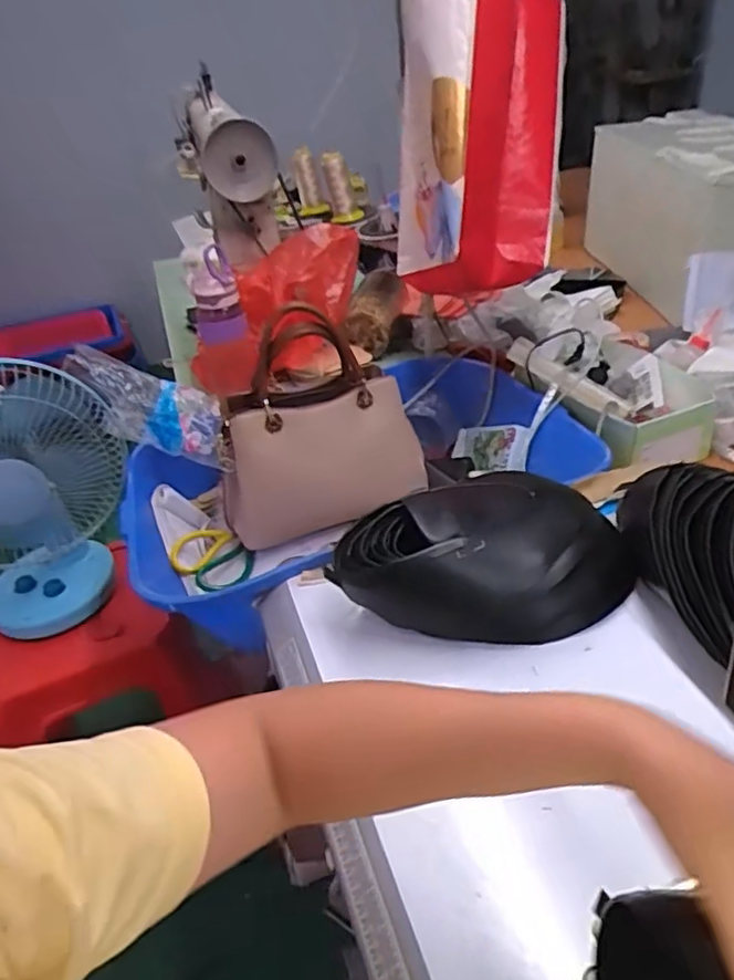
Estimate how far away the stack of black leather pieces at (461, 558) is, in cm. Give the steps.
Edge pixels: (324, 574), (636, 574)
Actual size ≈ 30.3 cm
Size in pixels = 636 − 324 = 312 px
Focal length ≈ 680 px
Distance = focal length × actual size ÷ size in pixels = 680 × 30.3 ÷ 312 = 66.0 cm
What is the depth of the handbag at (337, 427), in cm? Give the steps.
Edge pixels: (289, 303), (289, 543)
Actual size ≈ 32.4 cm
Size in pixels = 543 − 303 = 240 px
Distance = focal length × actual size ÷ size in pixels = 680 × 32.4 ÷ 240 = 91.8 cm
